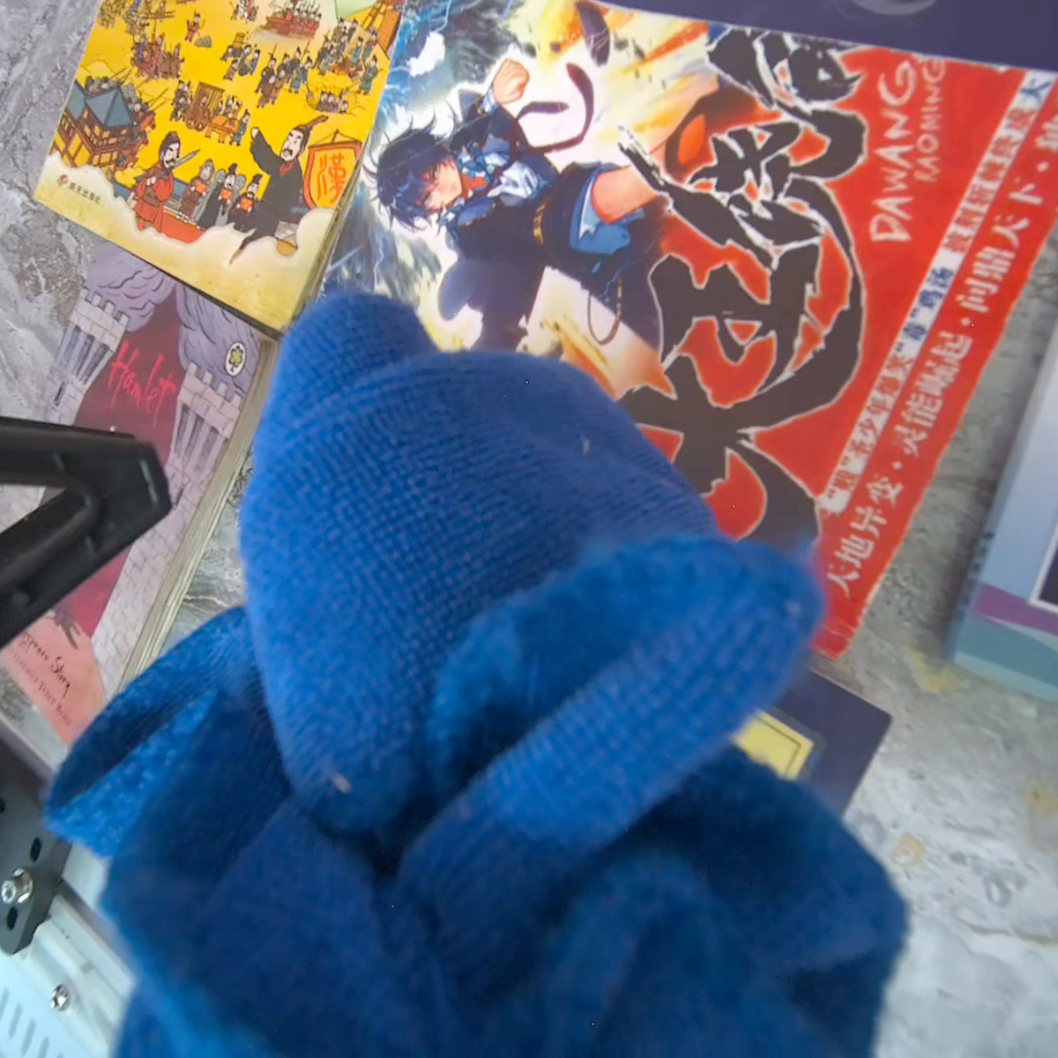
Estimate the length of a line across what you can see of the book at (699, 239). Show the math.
Actual size ≈ 21.8 cm
Endpoints: (387, 84), (977, 377)
Apparent size = √((977 - 387)² + (377 - 84)²) = 659 px
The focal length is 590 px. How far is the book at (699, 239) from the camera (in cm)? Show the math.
Depth = focal length · actual size / apparent size = 590 · 21.8 / 659 = 19.5 cm
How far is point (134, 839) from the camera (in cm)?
6.4
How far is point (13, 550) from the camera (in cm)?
11.7
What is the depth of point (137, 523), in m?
0.124
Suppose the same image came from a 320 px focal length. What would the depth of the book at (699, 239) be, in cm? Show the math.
Depth = focal length · actual size / apparent size = 320 · 21.8 / 659 = 10.6 cm
